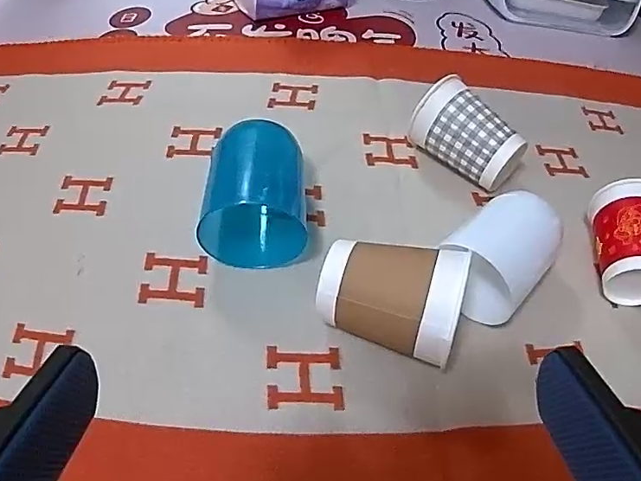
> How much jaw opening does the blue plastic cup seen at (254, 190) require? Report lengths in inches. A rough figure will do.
3 inches or so.
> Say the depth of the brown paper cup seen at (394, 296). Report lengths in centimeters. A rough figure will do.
Estimated at 30 centimeters.
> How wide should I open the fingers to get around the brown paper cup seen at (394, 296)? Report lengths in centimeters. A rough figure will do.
Somewhere near 6 centimeters.
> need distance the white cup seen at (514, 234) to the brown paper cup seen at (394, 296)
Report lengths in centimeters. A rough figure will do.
Just about 10 centimeters.
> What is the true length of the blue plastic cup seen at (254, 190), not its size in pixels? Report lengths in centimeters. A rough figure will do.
11 centimeters end to end.
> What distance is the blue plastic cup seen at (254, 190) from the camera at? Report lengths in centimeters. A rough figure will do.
Its depth is about 34 centimeters.
